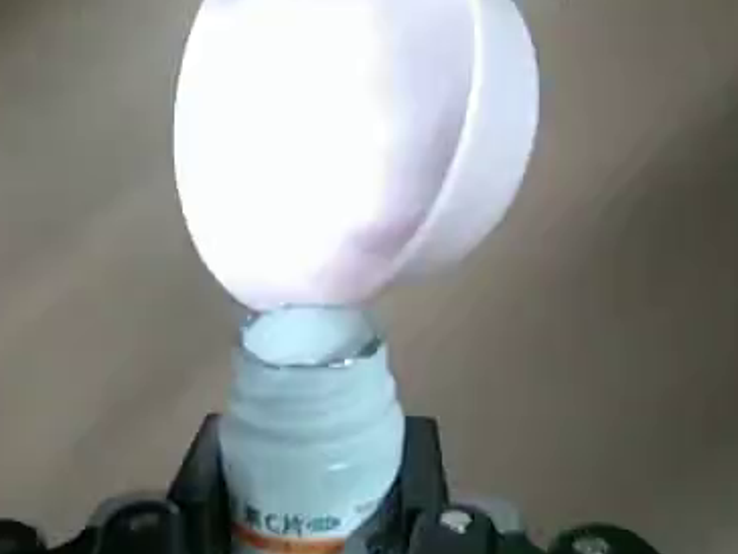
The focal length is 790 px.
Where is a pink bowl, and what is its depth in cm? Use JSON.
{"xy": [357, 86], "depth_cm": 24.3}
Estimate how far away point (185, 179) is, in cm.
24.4
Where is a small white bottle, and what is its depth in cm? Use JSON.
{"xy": [313, 423], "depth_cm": 12.0}
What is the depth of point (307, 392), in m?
0.12
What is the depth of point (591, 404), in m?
0.41
